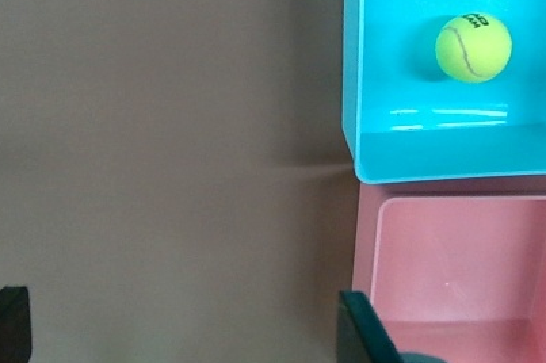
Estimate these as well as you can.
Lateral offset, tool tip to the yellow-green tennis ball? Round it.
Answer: 24 cm right.
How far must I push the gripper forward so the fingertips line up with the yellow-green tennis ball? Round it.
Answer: About 31 cm, forward only.
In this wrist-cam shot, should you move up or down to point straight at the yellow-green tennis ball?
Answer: It has to go up to point at the yellow-green tennis ball.
